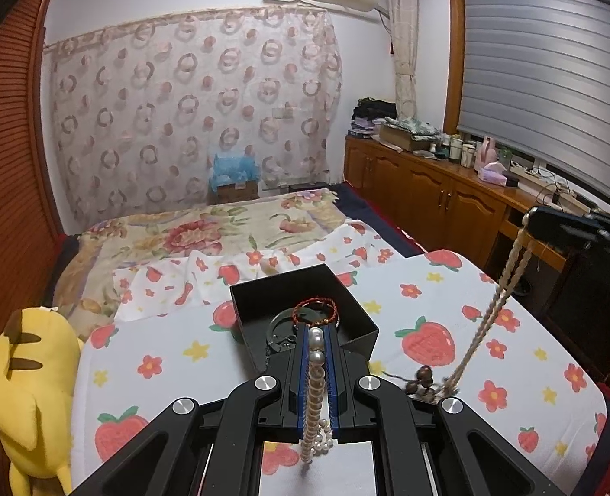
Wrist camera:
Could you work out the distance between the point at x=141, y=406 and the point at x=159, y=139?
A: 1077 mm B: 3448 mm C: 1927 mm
C
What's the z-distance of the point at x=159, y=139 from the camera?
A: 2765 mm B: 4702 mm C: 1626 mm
C
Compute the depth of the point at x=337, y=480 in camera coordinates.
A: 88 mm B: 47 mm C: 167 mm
C
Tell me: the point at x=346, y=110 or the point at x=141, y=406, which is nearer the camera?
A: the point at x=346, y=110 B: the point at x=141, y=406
B
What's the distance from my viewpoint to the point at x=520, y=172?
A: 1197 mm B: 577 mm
A
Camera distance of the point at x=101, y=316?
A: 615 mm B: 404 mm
A
